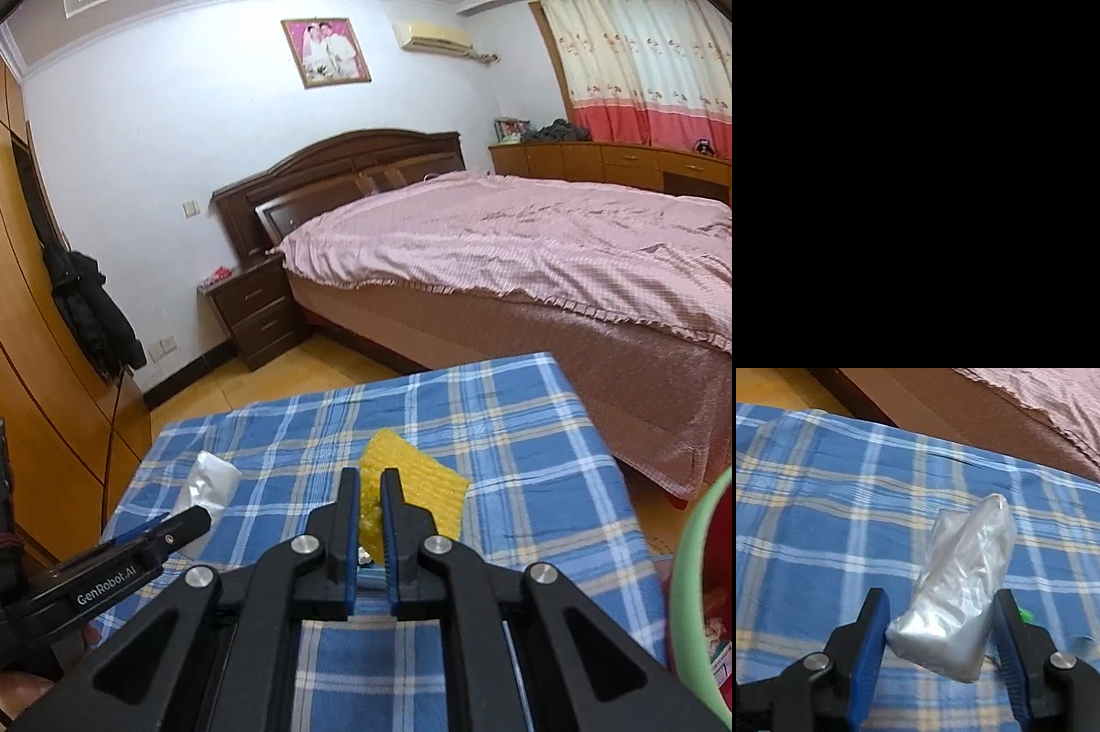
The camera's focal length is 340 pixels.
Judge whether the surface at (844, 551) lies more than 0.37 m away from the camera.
No.
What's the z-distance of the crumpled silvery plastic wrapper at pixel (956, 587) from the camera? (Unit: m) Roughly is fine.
0.12
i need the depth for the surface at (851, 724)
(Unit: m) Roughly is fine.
0.07
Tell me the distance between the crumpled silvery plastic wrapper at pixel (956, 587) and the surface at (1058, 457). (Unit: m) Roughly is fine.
0.73
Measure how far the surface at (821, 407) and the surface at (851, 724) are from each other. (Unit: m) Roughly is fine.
1.38
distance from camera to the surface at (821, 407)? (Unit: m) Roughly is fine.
1.24
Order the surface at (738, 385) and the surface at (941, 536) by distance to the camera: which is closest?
surface at (941, 536)
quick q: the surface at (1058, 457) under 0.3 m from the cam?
No.
